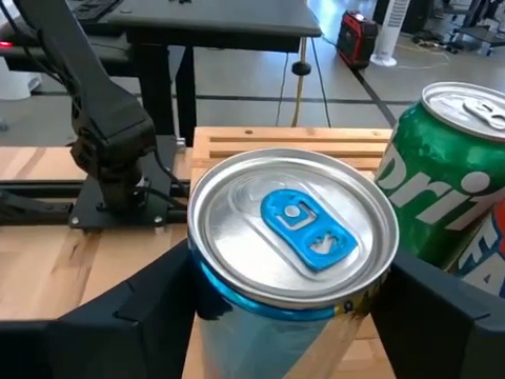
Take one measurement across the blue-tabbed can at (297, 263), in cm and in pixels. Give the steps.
True span ≈ 4.4 cm
Endpoints: (197, 263), (389, 263)
Span in pixels = 389 − 197 = 192 px
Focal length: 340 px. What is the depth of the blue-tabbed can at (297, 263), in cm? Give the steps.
Depth = focal length × true span ÷ span in pixels = 340 × 4.4 ÷ 192 = 7.8 cm
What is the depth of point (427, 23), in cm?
386.0
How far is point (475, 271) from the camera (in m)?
0.140
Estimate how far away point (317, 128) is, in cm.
36.9
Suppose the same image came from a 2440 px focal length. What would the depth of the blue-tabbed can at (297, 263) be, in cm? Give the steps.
Depth = focal length × true span ÷ span in pixels = 2440 × 4.4 ÷ 192 = 55.9 cm
